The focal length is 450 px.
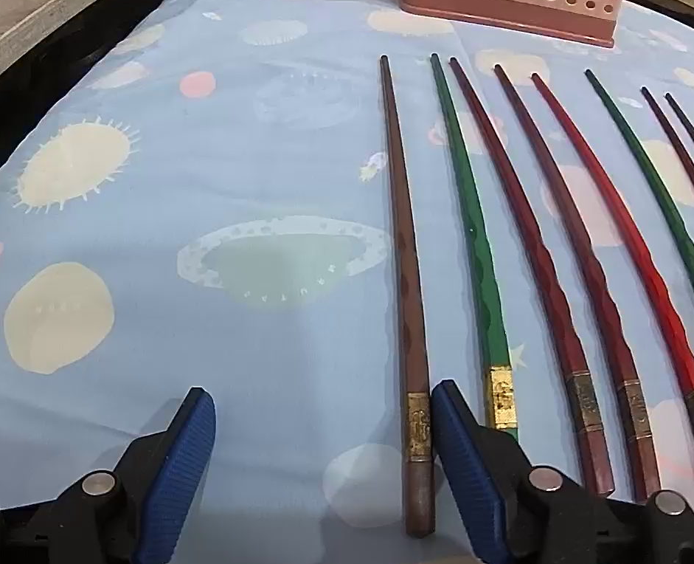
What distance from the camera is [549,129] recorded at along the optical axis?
207 mm

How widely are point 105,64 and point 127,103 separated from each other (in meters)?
0.072

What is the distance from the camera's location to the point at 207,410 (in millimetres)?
112

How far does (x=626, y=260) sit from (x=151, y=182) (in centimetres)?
19.9

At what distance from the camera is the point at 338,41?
25.7 cm

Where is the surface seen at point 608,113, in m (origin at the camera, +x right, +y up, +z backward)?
(0.156, 0.098, -0.223)

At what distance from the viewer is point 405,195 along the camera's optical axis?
0.173 m

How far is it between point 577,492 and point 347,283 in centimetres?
9.7

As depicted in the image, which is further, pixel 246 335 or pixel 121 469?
pixel 246 335

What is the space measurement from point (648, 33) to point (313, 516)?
50.3 centimetres

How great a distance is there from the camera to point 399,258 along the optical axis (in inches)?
6.12

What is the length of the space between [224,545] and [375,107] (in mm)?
194

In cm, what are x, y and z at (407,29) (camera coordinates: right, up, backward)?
(4.3, 17.1, -27.2)

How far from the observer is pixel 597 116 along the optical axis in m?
0.220

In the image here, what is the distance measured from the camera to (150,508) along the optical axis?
71 millimetres

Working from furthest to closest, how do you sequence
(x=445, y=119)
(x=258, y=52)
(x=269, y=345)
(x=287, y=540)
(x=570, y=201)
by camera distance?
(x=258, y=52), (x=445, y=119), (x=570, y=201), (x=269, y=345), (x=287, y=540)

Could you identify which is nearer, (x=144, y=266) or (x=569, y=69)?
(x=144, y=266)

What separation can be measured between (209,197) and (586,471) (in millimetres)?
164

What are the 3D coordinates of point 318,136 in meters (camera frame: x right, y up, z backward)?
(-0.012, 0.064, -0.194)

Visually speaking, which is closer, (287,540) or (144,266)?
(287,540)

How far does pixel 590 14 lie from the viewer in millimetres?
276

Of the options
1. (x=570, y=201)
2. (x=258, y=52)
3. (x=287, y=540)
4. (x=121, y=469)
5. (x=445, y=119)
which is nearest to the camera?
(x=121, y=469)

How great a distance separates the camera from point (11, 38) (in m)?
0.162
